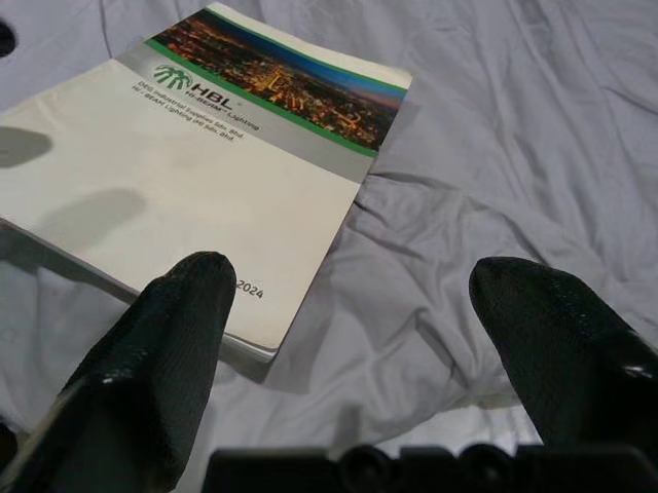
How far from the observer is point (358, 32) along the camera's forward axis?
1.316ft

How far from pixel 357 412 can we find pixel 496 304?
0.16 meters

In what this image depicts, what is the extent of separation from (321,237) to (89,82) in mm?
198

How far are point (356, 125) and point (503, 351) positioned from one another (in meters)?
0.27

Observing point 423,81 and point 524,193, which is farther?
point 423,81

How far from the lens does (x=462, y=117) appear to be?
0.35 metres

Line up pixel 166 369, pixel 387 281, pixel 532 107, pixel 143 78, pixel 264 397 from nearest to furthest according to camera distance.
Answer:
pixel 166 369, pixel 264 397, pixel 387 281, pixel 143 78, pixel 532 107

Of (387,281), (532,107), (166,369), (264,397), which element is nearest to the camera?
(166,369)

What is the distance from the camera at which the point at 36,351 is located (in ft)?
0.74

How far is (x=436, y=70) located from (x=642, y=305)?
0.26 metres

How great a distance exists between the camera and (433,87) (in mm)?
372

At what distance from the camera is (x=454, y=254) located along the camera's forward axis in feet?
0.88

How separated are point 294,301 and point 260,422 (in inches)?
2.59

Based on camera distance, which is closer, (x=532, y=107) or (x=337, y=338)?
(x=337, y=338)

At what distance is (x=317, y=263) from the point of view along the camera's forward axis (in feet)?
0.82

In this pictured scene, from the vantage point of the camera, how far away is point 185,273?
0.269 ft

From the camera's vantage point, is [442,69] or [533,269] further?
[442,69]

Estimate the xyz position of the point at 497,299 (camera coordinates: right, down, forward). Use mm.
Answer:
(38, 13, 94)

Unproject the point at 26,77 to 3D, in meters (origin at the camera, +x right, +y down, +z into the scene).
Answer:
(-0.251, -0.139, 0.339)

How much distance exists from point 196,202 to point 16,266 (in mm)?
103

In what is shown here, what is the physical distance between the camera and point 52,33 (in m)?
0.36

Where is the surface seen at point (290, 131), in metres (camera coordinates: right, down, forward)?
(-0.029, -0.084, 0.309)

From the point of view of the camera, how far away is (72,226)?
0.22m
